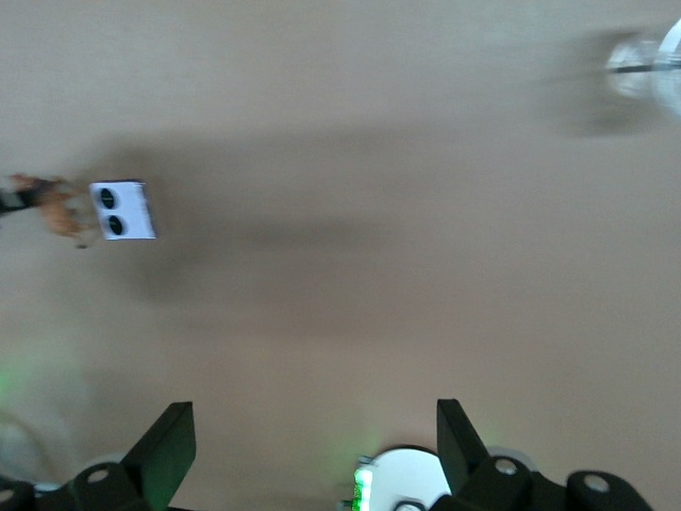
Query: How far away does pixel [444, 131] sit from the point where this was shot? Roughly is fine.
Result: 0.47 metres
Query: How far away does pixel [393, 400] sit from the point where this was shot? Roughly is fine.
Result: 0.64 metres
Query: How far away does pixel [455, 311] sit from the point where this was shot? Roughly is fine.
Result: 0.56 metres
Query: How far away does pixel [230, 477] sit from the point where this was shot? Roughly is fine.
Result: 0.78 metres
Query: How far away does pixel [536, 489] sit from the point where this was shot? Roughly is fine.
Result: 0.10 metres
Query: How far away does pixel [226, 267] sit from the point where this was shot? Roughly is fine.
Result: 0.60 metres
